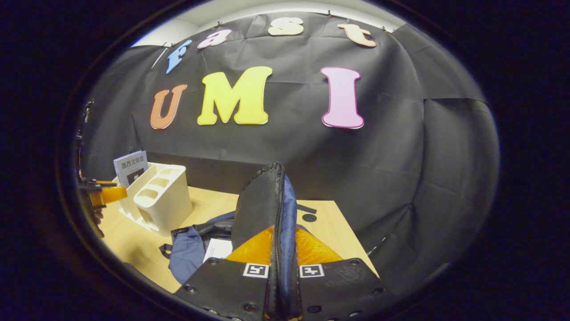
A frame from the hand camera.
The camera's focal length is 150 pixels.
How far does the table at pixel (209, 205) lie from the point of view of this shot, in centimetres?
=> Maybe 55.5 centimetres.
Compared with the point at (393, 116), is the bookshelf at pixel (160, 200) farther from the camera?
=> no
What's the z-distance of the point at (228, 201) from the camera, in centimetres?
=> Estimated at 60.8 centimetres.
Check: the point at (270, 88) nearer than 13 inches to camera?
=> no
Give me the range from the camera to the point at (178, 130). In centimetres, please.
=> It's 60.4 centimetres away.
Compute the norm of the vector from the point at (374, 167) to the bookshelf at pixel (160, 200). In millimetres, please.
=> Estimated: 759 millimetres.
